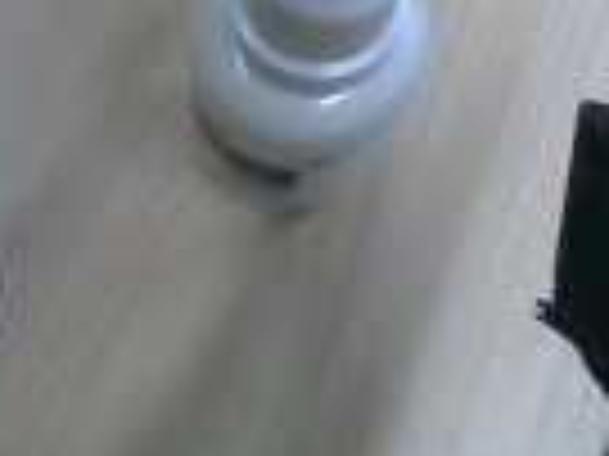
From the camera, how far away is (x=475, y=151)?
0.175m

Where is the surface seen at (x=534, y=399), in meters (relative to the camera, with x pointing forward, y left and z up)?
(0.171, -0.037, -0.027)

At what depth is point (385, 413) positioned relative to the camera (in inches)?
6.60

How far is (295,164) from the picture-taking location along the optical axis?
0.422 ft

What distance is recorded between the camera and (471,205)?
17.4cm

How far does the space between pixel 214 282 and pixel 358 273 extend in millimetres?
25

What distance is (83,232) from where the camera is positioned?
0.166m

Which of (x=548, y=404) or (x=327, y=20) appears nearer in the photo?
(x=327, y=20)

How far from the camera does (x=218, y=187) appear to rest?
0.169 meters

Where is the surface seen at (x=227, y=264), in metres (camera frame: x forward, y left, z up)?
(0.168, 0.013, -0.006)

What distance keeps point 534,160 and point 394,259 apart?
31 mm

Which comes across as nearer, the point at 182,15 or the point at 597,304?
the point at 597,304

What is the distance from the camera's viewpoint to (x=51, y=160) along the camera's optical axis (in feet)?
0.546

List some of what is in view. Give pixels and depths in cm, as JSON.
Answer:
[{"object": "bottle", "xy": [309, 42], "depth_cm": 10.9}]

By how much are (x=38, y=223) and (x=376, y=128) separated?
0.227ft

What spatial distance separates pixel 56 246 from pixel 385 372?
0.193 ft

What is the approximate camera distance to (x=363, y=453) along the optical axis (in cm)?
16.6
